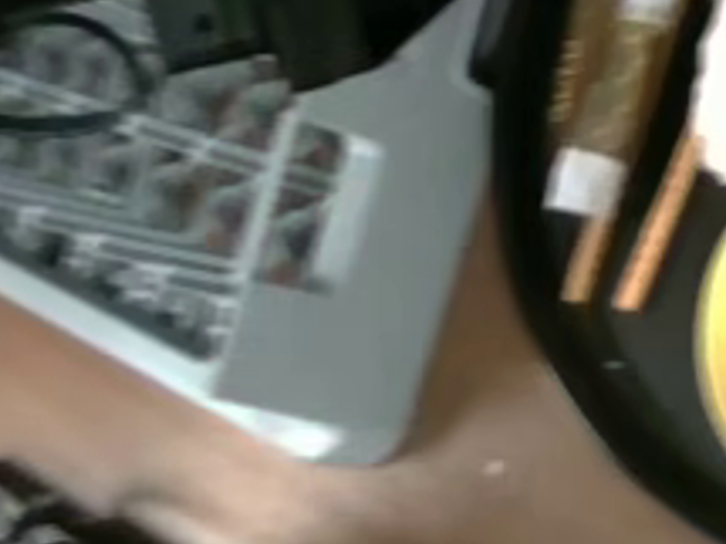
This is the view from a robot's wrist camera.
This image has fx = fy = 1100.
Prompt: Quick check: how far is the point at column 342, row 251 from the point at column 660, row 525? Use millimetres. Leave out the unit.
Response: 161

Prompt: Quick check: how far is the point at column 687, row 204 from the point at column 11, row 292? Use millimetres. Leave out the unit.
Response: 414

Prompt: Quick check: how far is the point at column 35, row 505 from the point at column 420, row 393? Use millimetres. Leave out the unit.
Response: 263

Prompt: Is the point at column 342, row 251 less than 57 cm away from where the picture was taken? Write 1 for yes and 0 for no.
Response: 1

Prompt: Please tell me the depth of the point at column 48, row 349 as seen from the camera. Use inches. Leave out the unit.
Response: 27.2

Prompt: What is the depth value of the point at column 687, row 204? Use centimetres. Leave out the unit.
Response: 40.1

